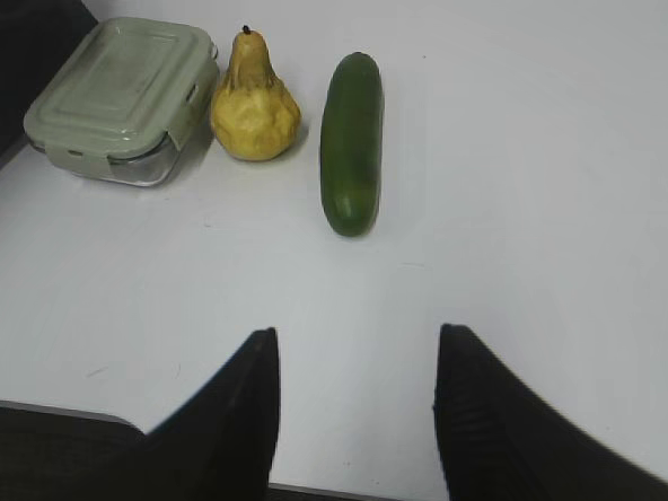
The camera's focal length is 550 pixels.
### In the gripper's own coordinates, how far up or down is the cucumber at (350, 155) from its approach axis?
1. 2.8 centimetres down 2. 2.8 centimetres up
1.

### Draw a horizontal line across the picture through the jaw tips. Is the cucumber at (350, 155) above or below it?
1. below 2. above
2.

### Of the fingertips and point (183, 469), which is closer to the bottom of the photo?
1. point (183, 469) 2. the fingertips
1.

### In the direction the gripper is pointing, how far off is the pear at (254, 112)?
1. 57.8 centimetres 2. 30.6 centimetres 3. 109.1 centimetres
2.

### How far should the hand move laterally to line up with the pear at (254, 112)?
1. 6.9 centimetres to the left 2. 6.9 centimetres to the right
1.

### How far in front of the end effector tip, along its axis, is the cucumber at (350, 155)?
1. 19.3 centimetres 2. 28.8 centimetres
2.

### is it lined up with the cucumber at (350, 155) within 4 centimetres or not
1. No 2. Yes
2.

